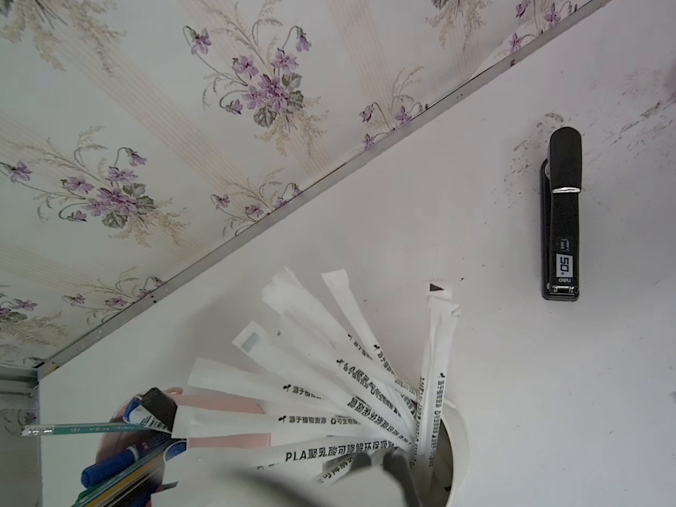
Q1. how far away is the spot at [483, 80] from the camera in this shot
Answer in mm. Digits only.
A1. 471

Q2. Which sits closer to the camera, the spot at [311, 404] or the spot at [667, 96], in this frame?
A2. spot at [311, 404]

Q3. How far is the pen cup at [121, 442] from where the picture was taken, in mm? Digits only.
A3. 338

